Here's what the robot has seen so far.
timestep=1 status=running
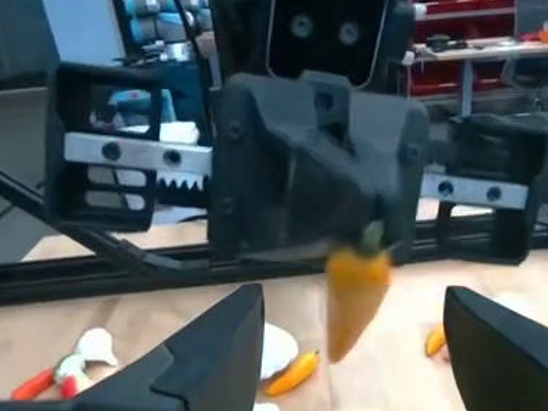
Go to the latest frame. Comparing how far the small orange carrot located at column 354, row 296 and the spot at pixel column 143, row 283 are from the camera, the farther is the spot at pixel column 143, row 283.
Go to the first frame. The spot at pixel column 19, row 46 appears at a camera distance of 4551 mm.
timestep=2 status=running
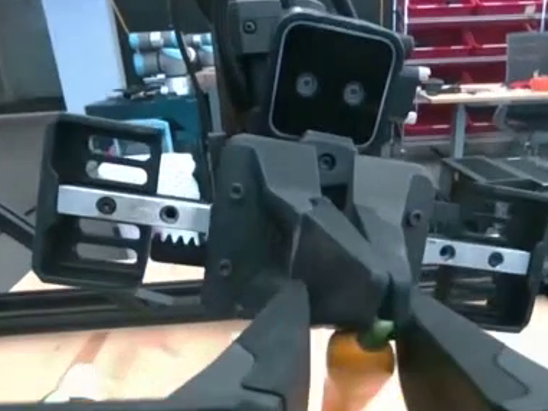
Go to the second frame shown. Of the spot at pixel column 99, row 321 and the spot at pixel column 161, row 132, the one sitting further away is the spot at pixel column 99, row 321.
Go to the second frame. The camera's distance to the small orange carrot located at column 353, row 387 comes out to 99 mm.
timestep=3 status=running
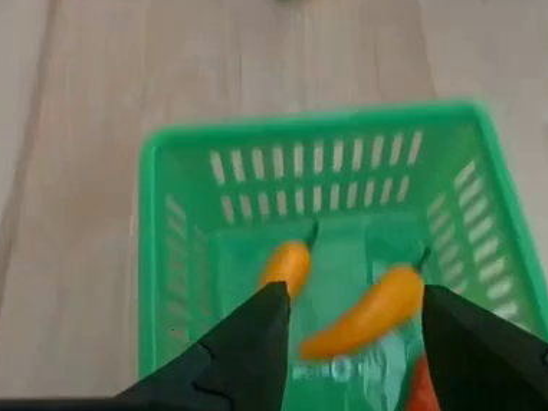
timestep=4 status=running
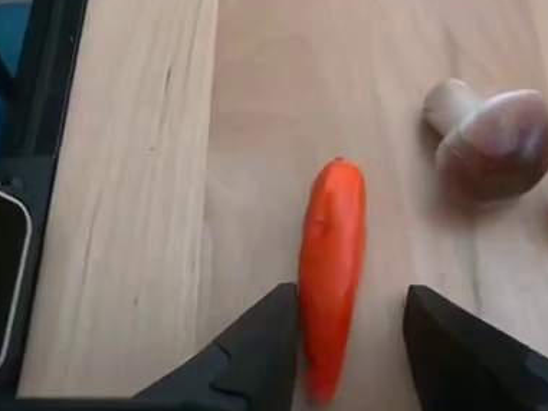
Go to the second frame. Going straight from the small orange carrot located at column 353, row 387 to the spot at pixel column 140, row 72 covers 2714 mm.
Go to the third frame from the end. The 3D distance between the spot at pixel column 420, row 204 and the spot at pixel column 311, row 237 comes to 57 mm.
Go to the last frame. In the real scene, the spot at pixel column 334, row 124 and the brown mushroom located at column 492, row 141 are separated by 39 mm, point to point.
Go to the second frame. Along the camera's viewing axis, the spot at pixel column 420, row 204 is 152 mm out.
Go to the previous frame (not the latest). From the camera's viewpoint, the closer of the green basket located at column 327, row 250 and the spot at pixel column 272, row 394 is the spot at pixel column 272, row 394.
